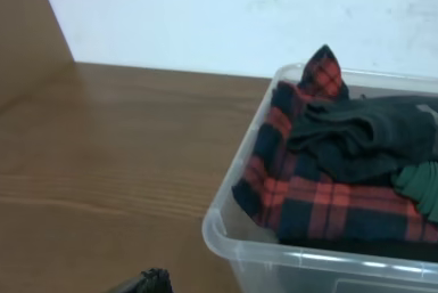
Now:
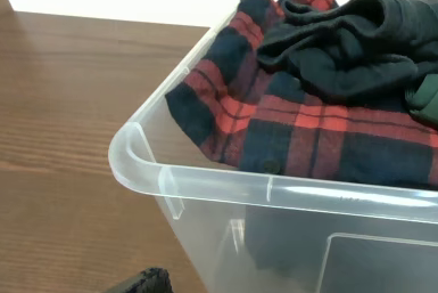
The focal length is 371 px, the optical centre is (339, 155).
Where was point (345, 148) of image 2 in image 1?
[347, 218]
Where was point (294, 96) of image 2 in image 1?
[313, 175]
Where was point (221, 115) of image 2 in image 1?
[264, 194]
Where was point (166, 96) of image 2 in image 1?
[232, 189]
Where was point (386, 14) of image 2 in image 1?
[374, 135]
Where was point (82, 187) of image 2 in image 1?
[151, 226]
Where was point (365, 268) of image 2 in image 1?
out of view
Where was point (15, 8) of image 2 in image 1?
[75, 59]
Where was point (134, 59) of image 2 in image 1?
[178, 110]
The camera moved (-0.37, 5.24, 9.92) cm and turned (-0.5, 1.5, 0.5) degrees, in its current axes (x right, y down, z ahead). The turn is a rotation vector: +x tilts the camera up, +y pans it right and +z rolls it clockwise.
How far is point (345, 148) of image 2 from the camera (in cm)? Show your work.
In image 1: (347, 218)
Lens distortion: small
Without the rotation = (347, 218) rotated by (0.5, -1.5, -0.5) degrees = (338, 215)
Disparity in y = 215 − 148 = 67 px
Pixels from centre = 215 − 155 = 60 px
Depth = (focal length × move down − pixels from centre × move ahead) ÷ disparity = (371 × 5.24 − 60 × 9.92) ÷ 67 = (1944.04 − 595.2) ÷ 67 = 1348.84 ÷ 67 = 20.1 cm
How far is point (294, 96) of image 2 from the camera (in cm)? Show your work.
In image 1: (313, 175)
Lens distortion: small
Without the rotation = (313, 175) rotated by (0.5, -1.5, -0.5) degrees = (303, 172)
Disparity in y = 172 − 96 = 76 px
Pixels from centre = 172 − 155 = 17 px
Depth = (focal length × move down − pixels from centre × move ahead) ÷ disparity = (371 × 5.24 − 17 × 9.92) ÷ 76 = (1944.04 − 168.64) ÷ 76 = 1775.4 ÷ 76 = 23.4 cm
